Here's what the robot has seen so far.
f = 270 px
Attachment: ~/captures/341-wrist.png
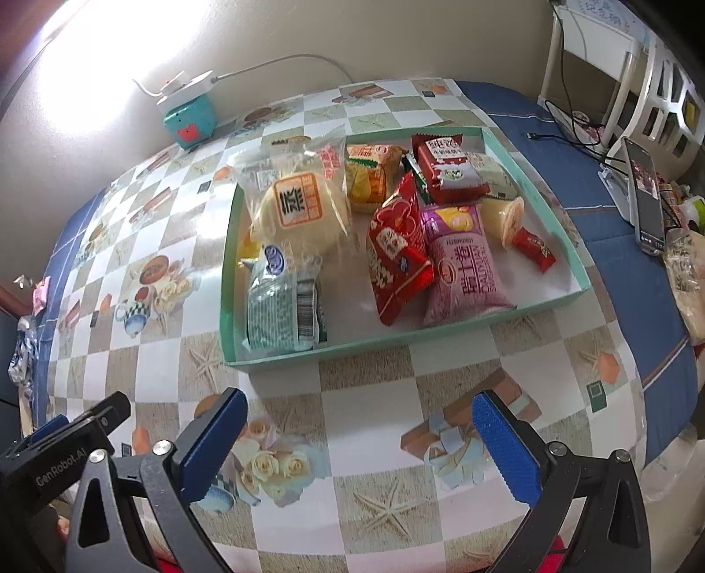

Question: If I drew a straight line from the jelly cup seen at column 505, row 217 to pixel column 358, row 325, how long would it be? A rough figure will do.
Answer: 14 cm

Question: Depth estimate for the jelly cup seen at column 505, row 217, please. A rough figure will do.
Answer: 18 cm

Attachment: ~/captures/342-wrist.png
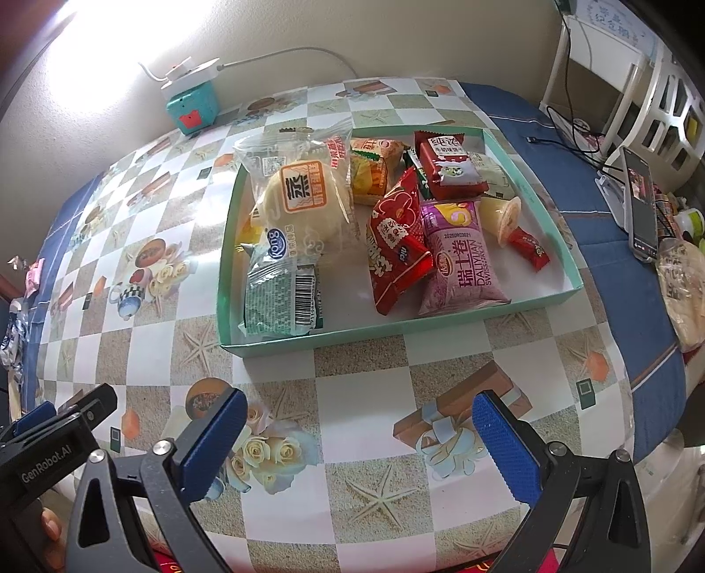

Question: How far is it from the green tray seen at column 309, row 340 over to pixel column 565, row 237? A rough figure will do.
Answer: 28 cm

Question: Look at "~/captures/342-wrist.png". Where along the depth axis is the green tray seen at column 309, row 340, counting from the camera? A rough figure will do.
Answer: 17 cm

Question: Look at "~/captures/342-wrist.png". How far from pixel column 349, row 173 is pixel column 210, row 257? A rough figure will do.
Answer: 16 cm

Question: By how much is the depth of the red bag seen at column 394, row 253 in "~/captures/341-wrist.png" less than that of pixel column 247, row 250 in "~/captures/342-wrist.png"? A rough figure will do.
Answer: 4 cm

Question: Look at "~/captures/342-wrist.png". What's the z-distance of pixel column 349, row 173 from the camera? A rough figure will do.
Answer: 16 cm

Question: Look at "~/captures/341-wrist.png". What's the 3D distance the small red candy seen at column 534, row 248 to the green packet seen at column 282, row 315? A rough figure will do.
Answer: 21 cm

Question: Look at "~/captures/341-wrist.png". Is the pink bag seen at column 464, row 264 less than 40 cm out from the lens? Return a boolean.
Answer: true

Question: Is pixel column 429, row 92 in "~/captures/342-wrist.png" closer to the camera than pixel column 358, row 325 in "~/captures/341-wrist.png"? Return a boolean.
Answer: false

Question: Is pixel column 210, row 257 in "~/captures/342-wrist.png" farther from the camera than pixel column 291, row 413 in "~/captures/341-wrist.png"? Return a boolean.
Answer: true

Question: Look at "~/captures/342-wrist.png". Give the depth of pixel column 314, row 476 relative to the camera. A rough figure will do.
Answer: 16 cm

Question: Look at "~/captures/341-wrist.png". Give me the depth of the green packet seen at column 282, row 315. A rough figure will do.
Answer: 17 cm

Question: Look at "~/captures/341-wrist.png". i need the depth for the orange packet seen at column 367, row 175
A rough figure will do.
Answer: 21 cm

